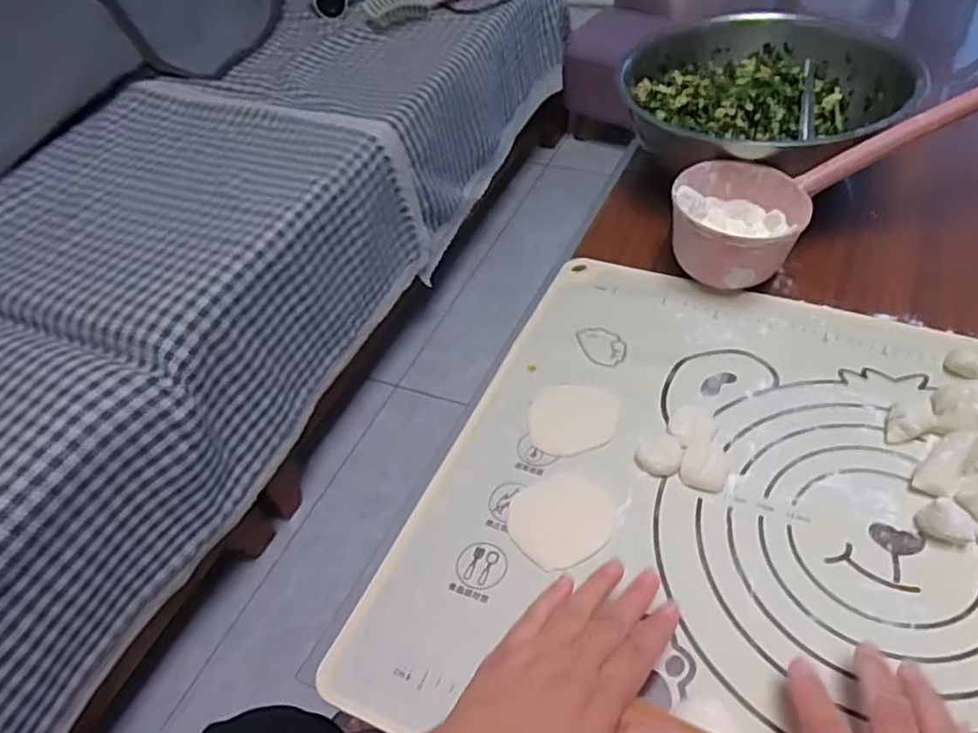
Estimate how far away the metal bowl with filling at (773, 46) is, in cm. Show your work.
Opposite edges: (616, 81), (928, 87)
Actual size ≈ 34.3 cm
Apparent size = √((928 - 616)² + (87 - 81)²) = 312 px
Focal length ≈ 640 px
Depth = focal length · actual size / apparent size = 640 · 34.3 / 312 = 70.4 cm
